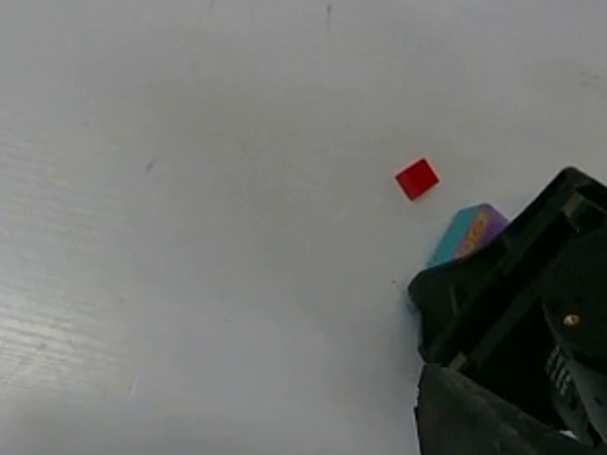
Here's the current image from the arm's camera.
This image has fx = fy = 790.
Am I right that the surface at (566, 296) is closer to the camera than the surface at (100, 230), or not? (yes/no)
Yes

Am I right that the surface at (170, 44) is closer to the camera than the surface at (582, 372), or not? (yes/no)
No

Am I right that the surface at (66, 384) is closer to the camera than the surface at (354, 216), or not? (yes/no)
Yes

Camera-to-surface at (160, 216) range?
39 centimeters

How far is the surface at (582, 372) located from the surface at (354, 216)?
23 centimeters

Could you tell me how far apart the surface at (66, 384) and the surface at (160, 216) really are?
9 centimeters

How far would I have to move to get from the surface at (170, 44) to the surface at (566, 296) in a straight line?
27 centimeters

